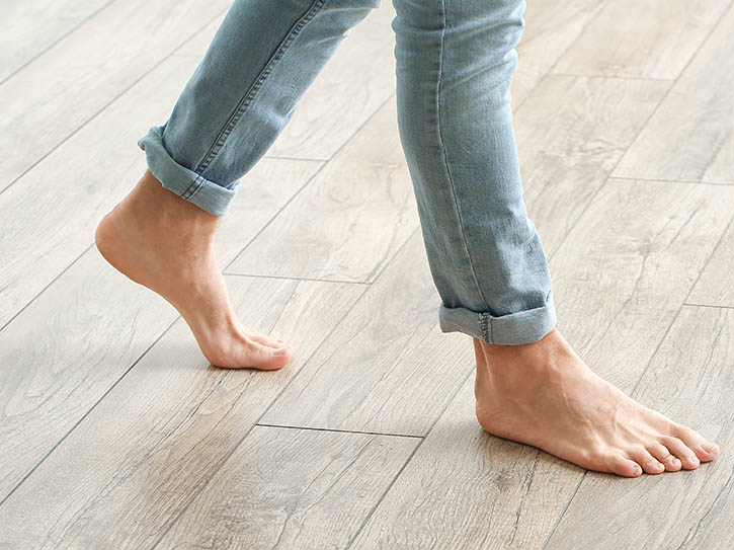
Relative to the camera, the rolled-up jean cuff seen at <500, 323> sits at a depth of 2.13 metres.
